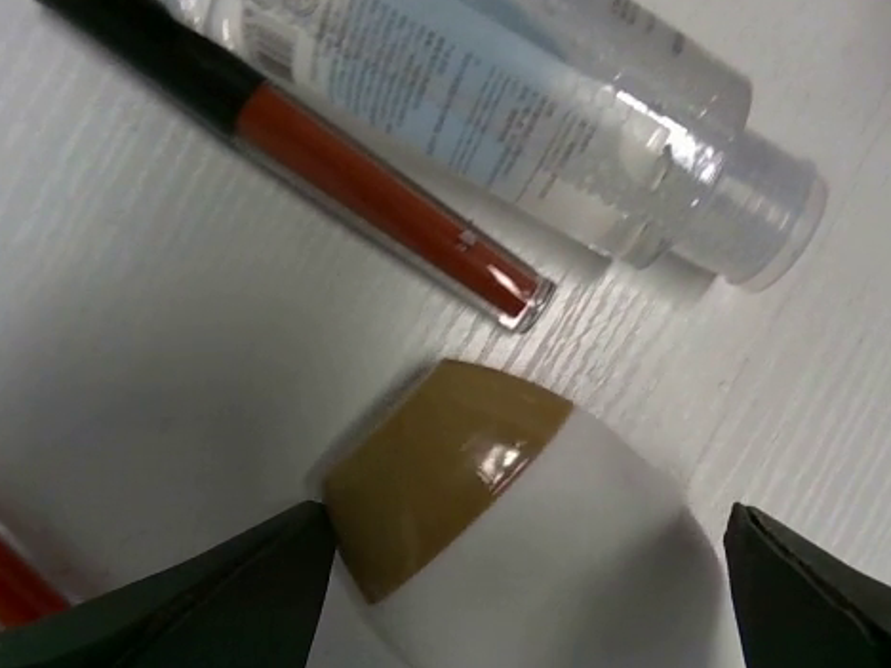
Q: What's the horizontal offset of the egg at [558, 611] from the tool tip in this view? (Unit: cm)
A: Right: 0.6 centimetres
Q: In gripper-forward terms, how far away is the dark-red stick at [311, 155] from the tips? (Unit: cm)
A: 4.6 centimetres
Q: Which way is the dark-red stick at [311, 155], left or right of the gripper jaws?
A: Left
